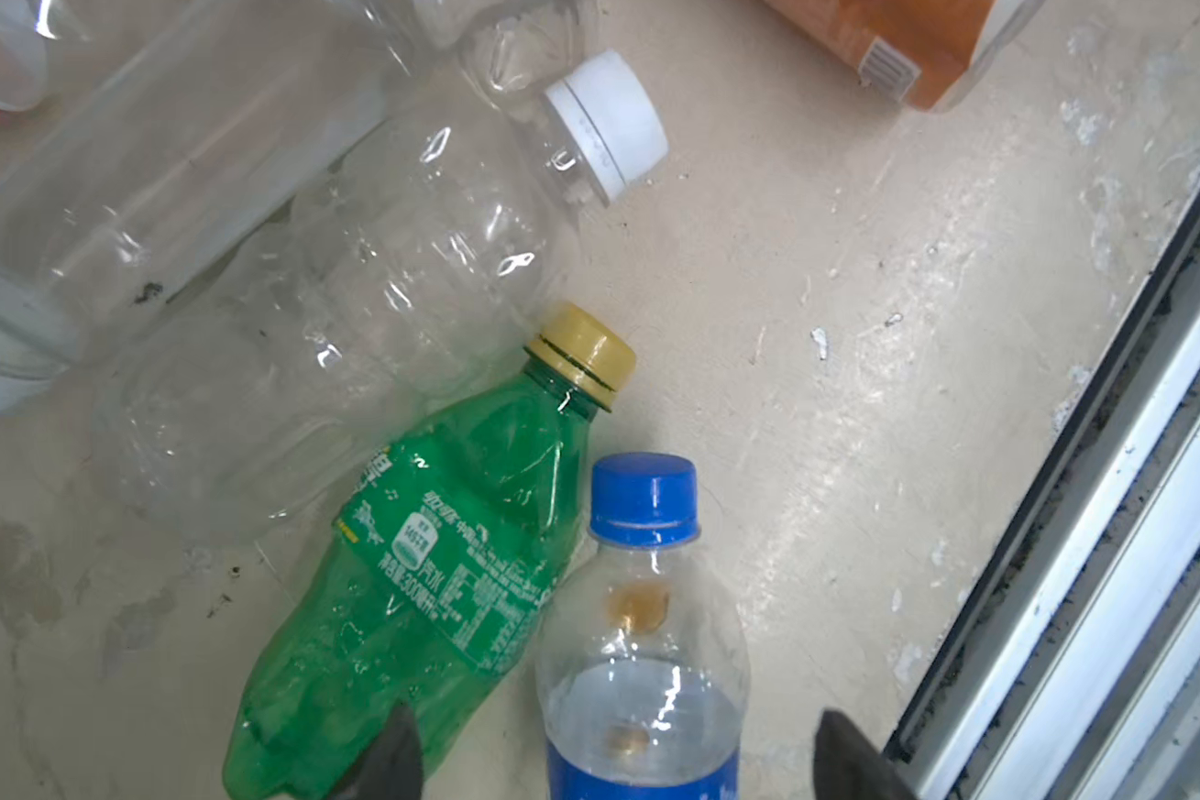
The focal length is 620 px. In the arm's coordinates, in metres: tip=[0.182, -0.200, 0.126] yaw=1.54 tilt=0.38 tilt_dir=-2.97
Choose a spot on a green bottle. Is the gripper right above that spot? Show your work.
Green bottle: at (457, 526)
Where the gripper would land: (632, 557)
Gap right in the picture ~ -0.049 m
Gap up in the picture ~ 0.007 m
Picture right, in the arm's axes = (cos(yaw), sin(yaw)) = (cos(1.54), sin(1.54)) = (0.031, 1.000)
Picture up, in the arm's axes = (-sin(yaw), cos(yaw)) = (-1.000, 0.031)
Move = gap right * picture right + gap up * picture up = -0.049 * (0.031, 1.000) + 0.007 * (-1.000, 0.031) = (-0.009, -0.049) m
New position = tip + move = (0.182, -0.200) + (-0.009, -0.049) = (0.173, -0.249) m
Length of the move = sqrt((-0.009)**2 + (-0.049)**2) = 0.050 m
Lined up (within 0.02 m)? 0.050 >= 0.02, so no
